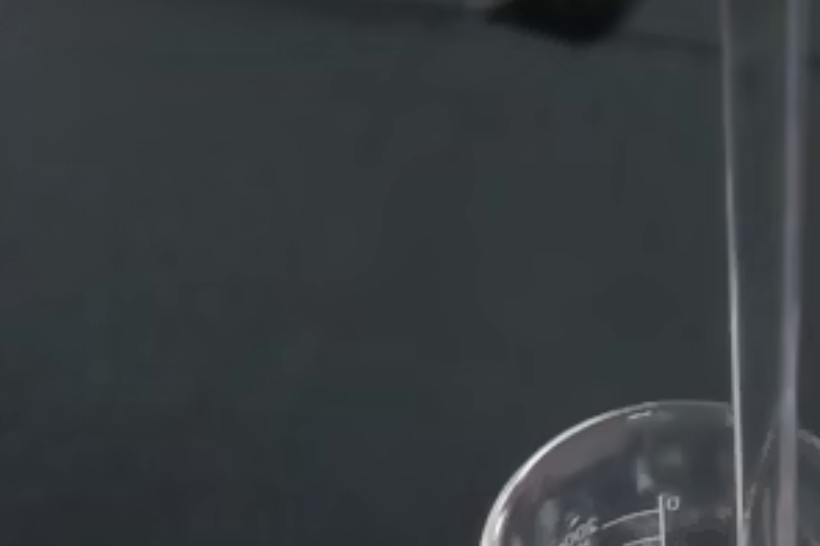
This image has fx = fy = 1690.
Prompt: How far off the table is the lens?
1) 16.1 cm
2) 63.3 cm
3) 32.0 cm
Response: 3

